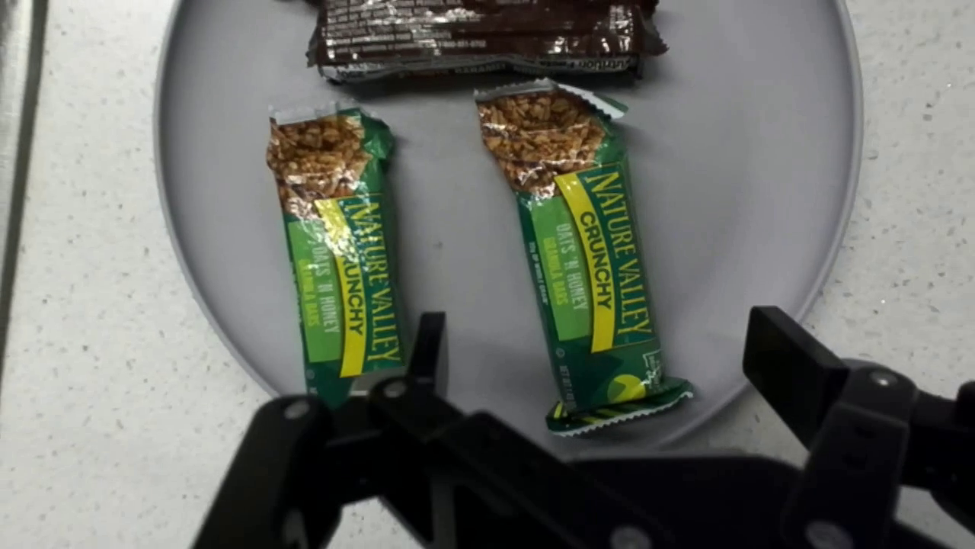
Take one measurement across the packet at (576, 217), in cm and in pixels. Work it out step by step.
True size ≈ 12.5 cm
Endpoints: (545, 79), (622, 420)
Size in the image = √((622 − 545)² + (420 − 79)²) = 350 px
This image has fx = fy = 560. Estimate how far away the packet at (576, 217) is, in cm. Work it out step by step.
Depth = focal length × true size / size in the image = 560 × 12.5 / 350 = 20.0 cm
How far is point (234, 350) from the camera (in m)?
0.226
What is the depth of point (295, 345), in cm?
23.3
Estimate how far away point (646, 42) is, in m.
0.192
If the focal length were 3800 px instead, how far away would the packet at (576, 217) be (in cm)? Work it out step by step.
Depth = focal length × true size / size in the image = 3800 × 12.5 / 350 = 135.7 cm
